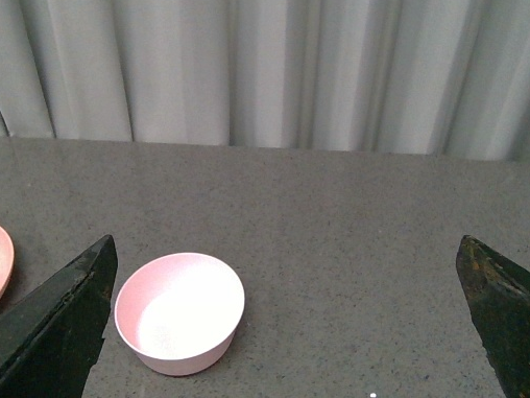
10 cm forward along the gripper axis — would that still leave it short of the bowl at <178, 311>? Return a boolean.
True
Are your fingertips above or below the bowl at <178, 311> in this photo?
Above
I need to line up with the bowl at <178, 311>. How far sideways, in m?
0.077 m left
